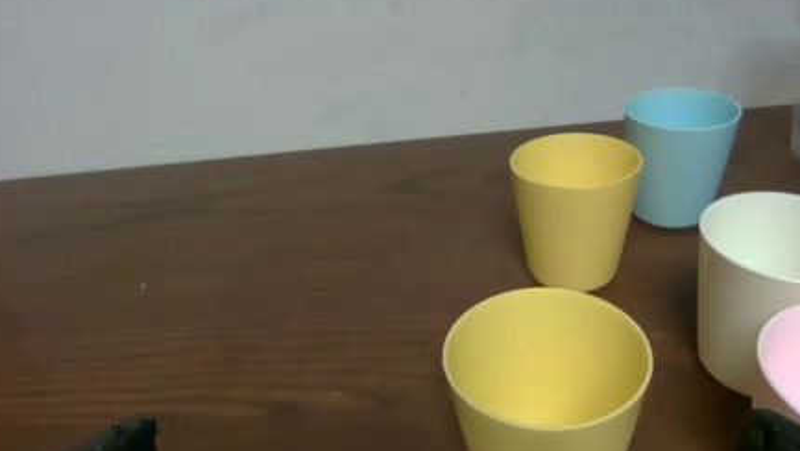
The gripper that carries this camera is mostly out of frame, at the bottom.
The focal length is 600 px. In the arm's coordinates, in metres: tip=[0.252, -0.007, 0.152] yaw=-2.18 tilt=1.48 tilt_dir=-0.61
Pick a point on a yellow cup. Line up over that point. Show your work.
Yellow cup: at (547, 407)
Spot straight below the gripper: below the image
Offset right in the image ≈ 0.044 m
Offset up in the image ≈ 0.132 m
Image right, in the arm's axes = (cos(yaw), sin(yaw)) = (cos(-2.18), sin(-2.18)) = (-0.572, -0.820)
Image up, in the arm's axes = (-sin(yaw), cos(yaw)) = (0.820, -0.572)
Move = offset right × image right + offset up × image up = 0.044 × (-0.572, -0.820) + 0.132 × (0.820, -0.572) = (0.083, -0.112) m
Goal = tip + move = (0.252, -0.007) + (0.083, -0.112) = (0.335, -0.119) m
Distance to move = √(0.083² + (-0.112)²) = 0.139 m
Lined up already (within 0.02 m)? 0.139 ≥ 0.02, so no
